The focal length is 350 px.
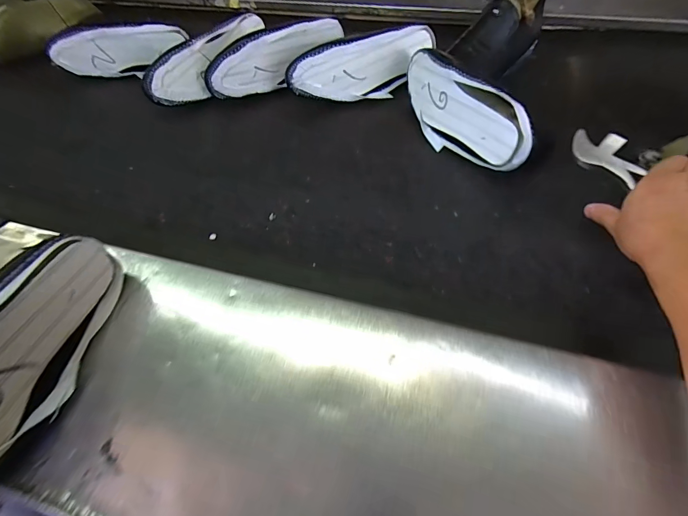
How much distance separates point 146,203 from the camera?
50.5cm

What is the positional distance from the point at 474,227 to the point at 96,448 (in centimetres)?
43.7

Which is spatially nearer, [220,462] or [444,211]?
[220,462]

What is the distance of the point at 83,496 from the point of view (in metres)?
0.263

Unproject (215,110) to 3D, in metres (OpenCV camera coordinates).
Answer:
(-0.227, -0.261, 0.614)

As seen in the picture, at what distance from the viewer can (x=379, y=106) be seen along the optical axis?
585mm

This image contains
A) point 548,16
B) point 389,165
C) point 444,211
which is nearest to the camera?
point 444,211

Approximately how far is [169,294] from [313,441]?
0.203 metres

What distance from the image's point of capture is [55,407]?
290 millimetres

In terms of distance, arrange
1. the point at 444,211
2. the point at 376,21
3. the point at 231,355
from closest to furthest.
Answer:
1. the point at 231,355
2. the point at 444,211
3. the point at 376,21

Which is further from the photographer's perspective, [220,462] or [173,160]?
[173,160]

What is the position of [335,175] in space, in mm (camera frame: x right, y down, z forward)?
(-13, -119, 501)

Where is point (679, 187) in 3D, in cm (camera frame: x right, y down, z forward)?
(30.3, -6.3, 31.4)

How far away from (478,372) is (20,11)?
112.5 centimetres

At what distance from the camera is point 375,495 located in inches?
9.96

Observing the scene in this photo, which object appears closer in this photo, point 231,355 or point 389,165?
point 231,355

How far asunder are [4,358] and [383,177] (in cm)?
43.0

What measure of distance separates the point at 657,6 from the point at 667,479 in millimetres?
849

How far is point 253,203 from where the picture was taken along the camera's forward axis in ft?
1.569

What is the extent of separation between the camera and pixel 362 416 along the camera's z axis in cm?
28.1

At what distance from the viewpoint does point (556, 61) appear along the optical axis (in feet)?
2.093

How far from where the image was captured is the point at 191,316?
339 mm

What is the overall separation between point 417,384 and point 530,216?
276 millimetres
